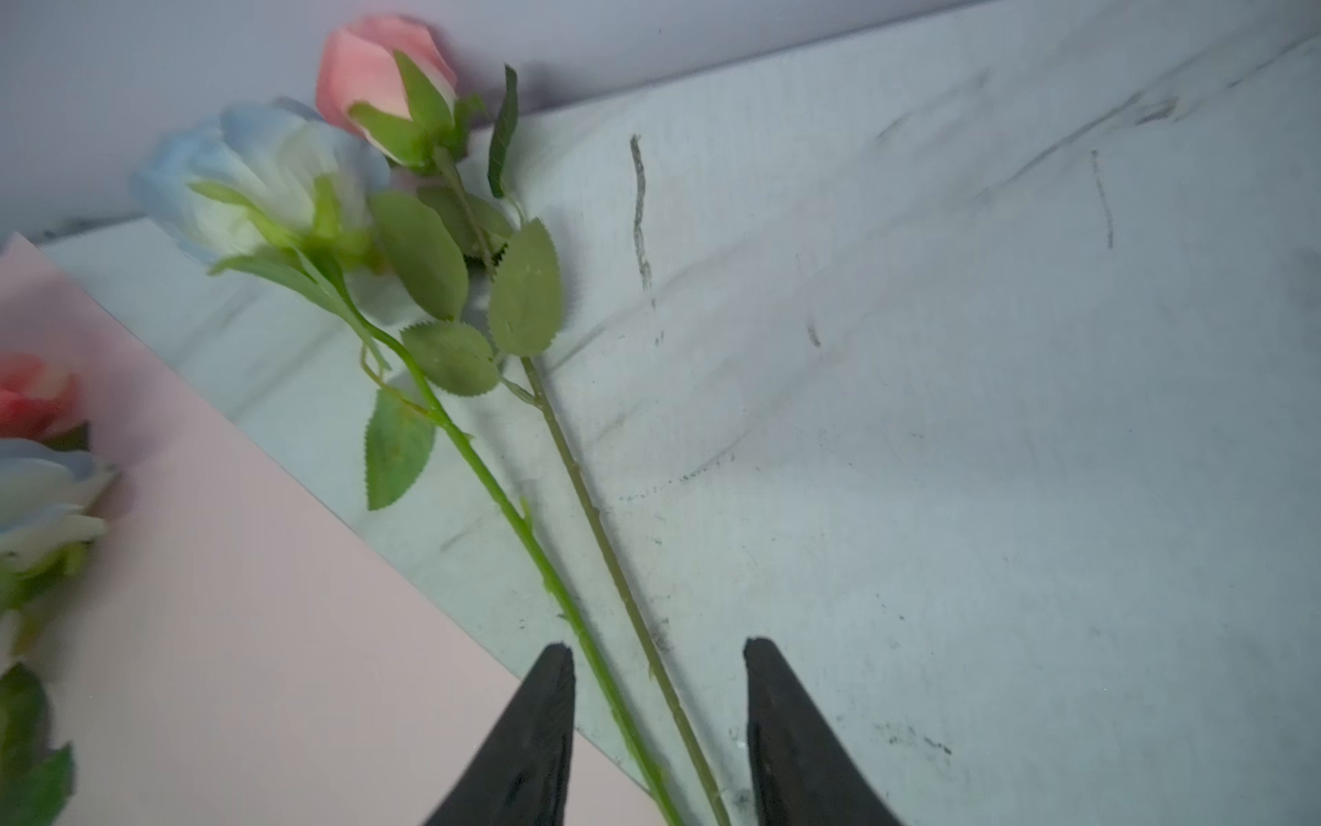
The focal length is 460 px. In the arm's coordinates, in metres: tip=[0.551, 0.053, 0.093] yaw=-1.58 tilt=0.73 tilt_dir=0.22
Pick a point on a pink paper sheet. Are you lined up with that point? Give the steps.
Pink paper sheet: at (268, 686)
Spot straight below the gripper: (688, 602)
Offset right in the image ≈ -0.177 m
Offset up in the image ≈ -0.035 m
Image right, in the arm's axes = (cos(yaw), sin(yaw)) = (cos(-1.58), sin(-1.58)) = (-0.009, -1.000)
Image up, in the arm's axes = (-sin(yaw), cos(yaw)) = (1.000, -0.009)
Move = offset right · image right + offset up · image up = -0.177 · (-0.009, -1.000) + (-0.035) · (1.000, -0.009) = (-0.033, 0.177) m
Target = tip + move = (0.551, 0.053) + (-0.033, 0.177) = (0.518, 0.230) m
Length of the move = √((-0.033)² + 0.177²) = 0.180 m
Lined up (within 0.02 m)? 0.180 ≥ 0.02, so no
